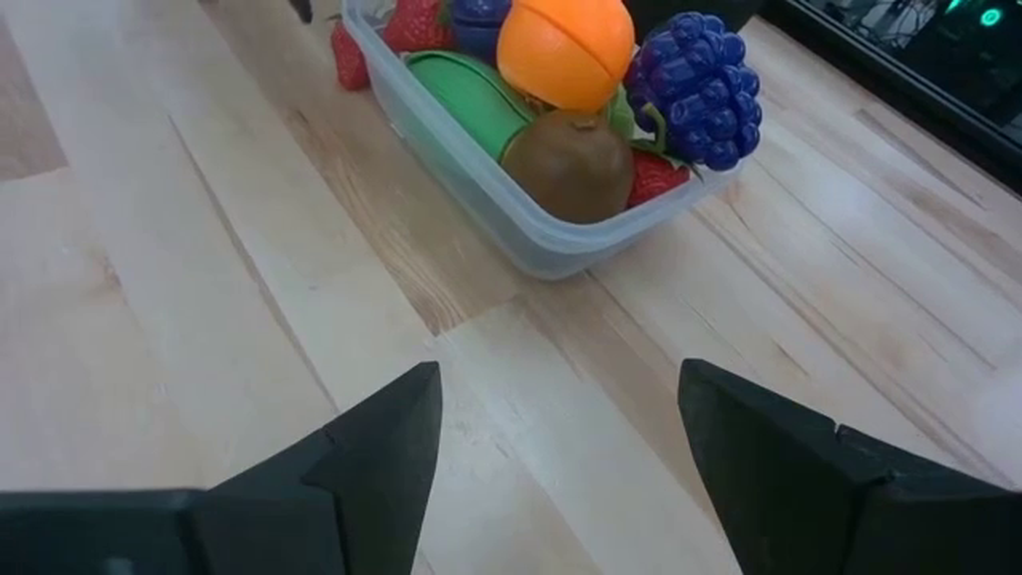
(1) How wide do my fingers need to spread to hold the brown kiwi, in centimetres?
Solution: 4.6 centimetres
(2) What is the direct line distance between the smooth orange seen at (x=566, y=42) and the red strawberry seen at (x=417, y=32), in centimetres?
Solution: 8.7 centimetres
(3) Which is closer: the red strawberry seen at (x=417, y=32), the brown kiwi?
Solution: the brown kiwi
